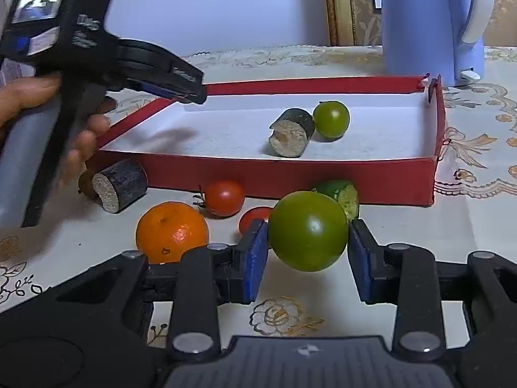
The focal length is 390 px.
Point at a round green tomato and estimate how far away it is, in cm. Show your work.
Location: (307, 224)
Edges: (308, 191), (308, 271)
Apparent size = 271 − 191 = 80 px
Real size ≈ 2.9 cm
Distance = focal length × real size ÷ apparent size = 390 × 2.9 ÷ 80 = 14.1 cm
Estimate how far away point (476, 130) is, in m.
0.346
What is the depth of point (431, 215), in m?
0.237
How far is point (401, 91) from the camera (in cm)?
40.6
